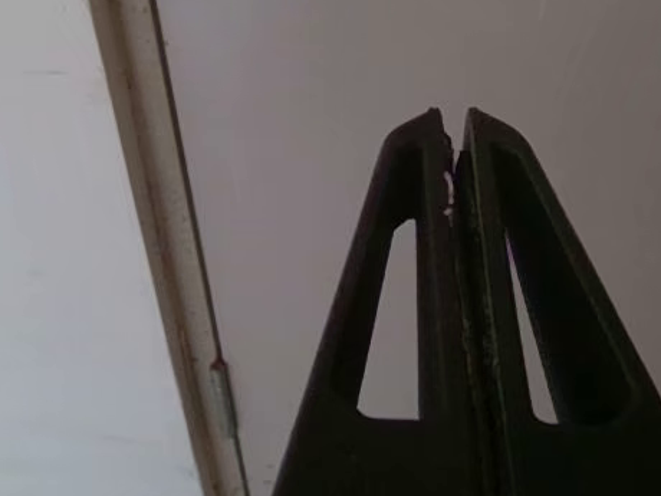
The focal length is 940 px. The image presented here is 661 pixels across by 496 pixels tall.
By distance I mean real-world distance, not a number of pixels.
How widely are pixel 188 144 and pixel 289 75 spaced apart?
0.106 meters

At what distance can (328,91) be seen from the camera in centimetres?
67.6

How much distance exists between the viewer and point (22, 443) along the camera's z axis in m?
0.969

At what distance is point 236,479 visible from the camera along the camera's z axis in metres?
1.030

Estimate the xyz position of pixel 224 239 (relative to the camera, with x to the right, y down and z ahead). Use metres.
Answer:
(-0.086, -0.008, 0.789)

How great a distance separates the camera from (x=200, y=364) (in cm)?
90.0

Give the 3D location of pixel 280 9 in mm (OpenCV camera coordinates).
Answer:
(-32, -163, 634)

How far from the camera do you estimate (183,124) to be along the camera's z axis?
0.712 metres

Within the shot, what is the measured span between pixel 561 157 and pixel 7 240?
444 millimetres

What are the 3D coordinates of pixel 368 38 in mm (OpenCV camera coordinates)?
(28, -145, 641)

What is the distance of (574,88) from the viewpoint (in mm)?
650

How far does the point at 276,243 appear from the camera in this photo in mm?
784

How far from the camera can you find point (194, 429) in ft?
3.062

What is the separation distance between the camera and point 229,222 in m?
0.775
